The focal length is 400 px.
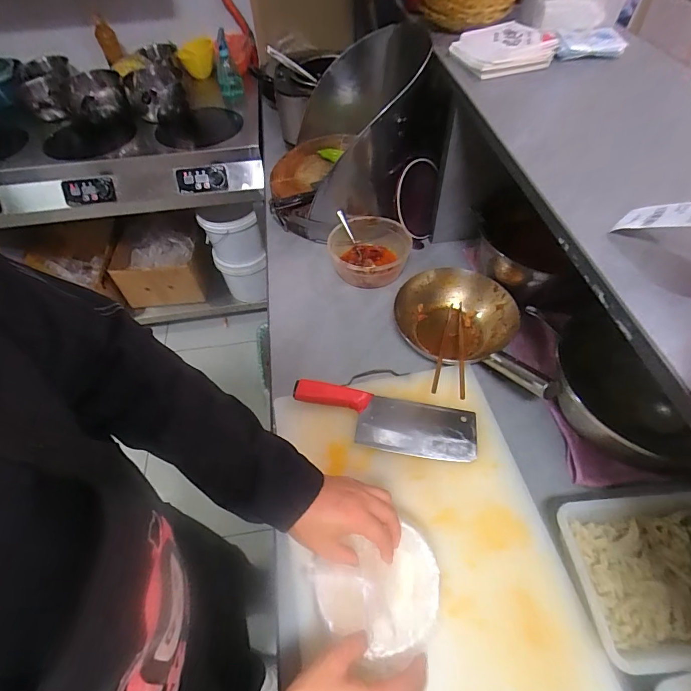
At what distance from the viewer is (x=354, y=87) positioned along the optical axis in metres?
1.006

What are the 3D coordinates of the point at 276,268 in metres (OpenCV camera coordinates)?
(-0.153, -0.170, 0.880)

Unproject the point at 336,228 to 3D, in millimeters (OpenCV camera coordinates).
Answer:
(-20, -255, 874)

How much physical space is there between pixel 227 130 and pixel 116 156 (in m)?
0.344

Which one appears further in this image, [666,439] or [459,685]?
[666,439]

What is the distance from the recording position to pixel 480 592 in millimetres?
523

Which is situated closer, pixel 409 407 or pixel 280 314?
pixel 409 407

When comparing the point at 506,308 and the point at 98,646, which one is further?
the point at 506,308

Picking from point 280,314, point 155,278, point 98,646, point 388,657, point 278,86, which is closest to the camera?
point 98,646

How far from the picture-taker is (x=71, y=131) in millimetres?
1219

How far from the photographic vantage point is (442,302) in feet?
2.628

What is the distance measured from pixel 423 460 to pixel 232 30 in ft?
4.652

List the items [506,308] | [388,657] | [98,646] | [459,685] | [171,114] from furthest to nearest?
[171,114] > [506,308] > [459,685] > [388,657] > [98,646]

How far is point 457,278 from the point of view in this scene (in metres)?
0.774

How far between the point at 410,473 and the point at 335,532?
0.216m

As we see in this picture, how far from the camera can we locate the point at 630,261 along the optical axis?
414mm

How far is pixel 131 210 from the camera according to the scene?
1.190 meters

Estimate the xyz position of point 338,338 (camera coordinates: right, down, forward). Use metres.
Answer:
(-0.014, -0.013, 0.772)

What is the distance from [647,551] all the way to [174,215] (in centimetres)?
158.7

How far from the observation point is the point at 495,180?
0.748 metres

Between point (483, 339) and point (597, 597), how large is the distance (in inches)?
16.47

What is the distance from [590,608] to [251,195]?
4.067ft

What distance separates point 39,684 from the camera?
0.175m
